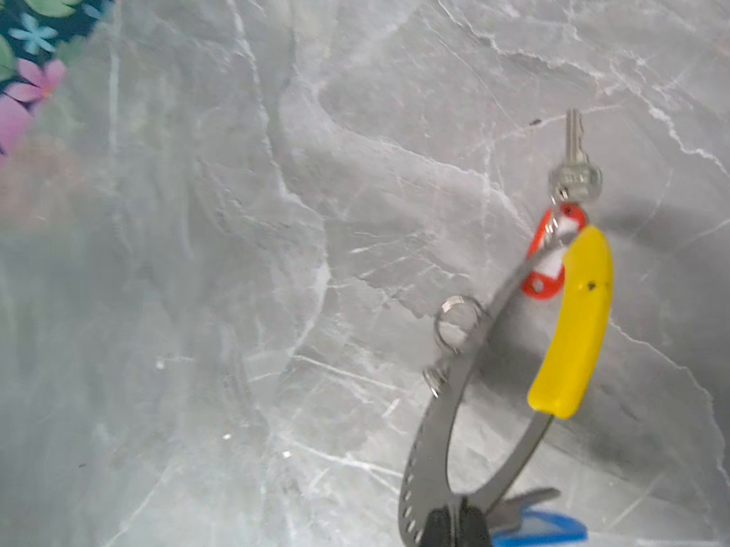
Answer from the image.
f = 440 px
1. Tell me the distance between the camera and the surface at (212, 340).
281 millimeters
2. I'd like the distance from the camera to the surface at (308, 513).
216 millimeters
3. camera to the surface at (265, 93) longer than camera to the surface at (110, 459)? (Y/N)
Y
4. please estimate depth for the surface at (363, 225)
259 millimeters
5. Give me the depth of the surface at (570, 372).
106 millimeters
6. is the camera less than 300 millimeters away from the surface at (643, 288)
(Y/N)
Y
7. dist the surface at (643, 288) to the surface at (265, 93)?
284 millimeters
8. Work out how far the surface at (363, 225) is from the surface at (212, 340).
111 millimeters
